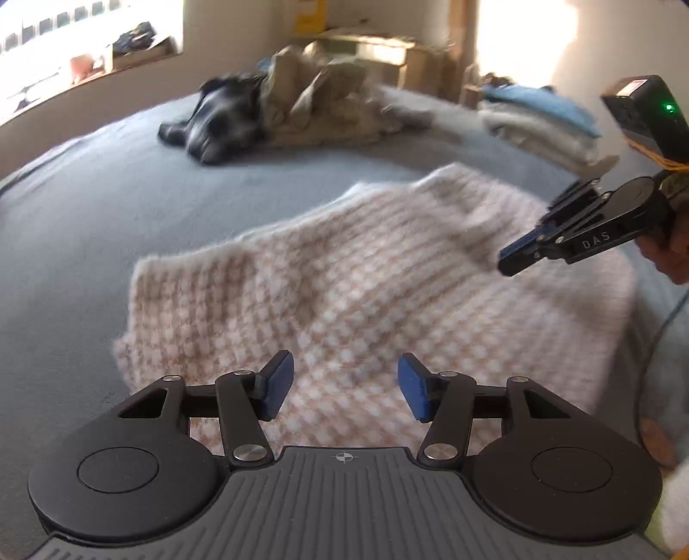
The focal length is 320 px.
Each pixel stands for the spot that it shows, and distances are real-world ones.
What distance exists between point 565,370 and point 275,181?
36.2 cm

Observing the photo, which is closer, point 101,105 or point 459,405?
point 459,405

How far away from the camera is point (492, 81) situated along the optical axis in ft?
4.269

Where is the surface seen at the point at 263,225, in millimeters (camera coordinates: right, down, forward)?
(-82, -58, 312)

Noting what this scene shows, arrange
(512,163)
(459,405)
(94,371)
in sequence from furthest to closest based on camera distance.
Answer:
1. (512,163)
2. (94,371)
3. (459,405)

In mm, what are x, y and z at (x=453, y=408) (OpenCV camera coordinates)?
(28, 33, 78)

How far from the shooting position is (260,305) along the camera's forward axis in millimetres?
201

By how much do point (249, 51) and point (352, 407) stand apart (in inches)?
76.37

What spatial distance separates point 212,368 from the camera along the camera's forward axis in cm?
17.1

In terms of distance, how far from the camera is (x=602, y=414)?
7.29 inches

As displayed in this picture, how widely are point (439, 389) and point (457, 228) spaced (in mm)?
199

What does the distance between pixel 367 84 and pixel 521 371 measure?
0.577m

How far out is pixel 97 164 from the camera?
42.2 centimetres

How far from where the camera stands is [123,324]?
214 millimetres

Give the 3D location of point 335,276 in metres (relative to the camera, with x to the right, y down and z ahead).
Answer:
(-0.007, -0.005, 0.216)

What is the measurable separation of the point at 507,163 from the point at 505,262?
0.392 meters

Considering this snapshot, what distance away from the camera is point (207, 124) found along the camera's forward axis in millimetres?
396

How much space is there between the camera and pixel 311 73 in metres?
0.429

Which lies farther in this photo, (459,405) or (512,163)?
(512,163)

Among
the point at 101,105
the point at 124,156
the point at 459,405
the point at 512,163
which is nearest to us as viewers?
the point at 459,405

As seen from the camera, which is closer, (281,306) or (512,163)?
(281,306)

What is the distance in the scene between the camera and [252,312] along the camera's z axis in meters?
0.199

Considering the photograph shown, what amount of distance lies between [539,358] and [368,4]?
223.4 cm
